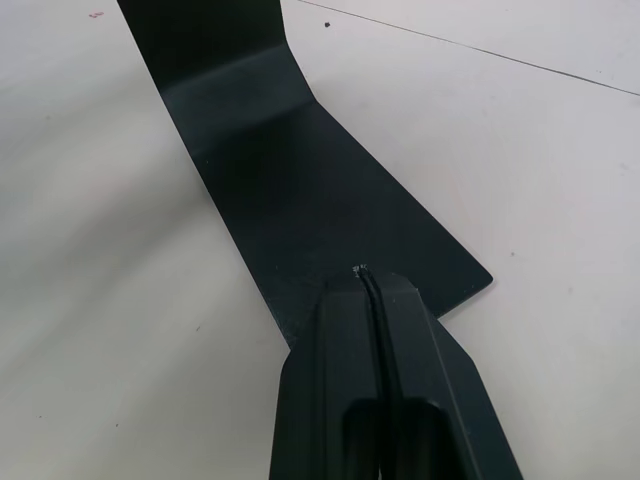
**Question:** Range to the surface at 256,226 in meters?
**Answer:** 0.121 meters

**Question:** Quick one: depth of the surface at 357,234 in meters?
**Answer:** 0.116 meters

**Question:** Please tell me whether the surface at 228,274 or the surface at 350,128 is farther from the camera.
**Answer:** the surface at 350,128

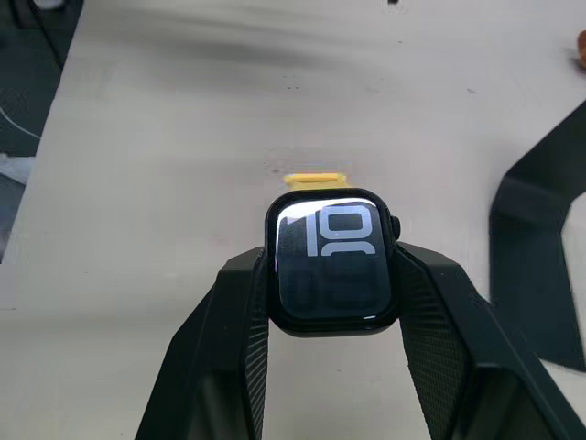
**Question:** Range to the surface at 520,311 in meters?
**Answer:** 0.202 meters

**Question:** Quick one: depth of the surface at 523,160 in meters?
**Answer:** 0.234 meters

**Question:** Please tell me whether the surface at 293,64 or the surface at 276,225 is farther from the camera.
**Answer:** the surface at 293,64

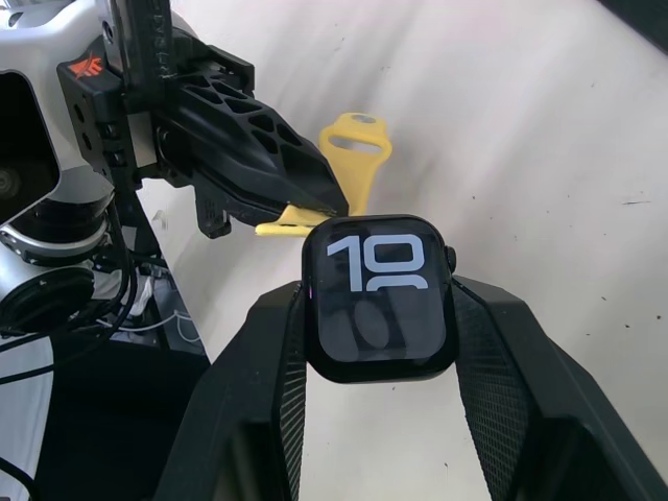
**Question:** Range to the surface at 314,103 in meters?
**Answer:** 0.275 meters

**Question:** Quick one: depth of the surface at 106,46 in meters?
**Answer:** 0.123 meters

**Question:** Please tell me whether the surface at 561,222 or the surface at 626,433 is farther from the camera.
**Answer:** the surface at 561,222

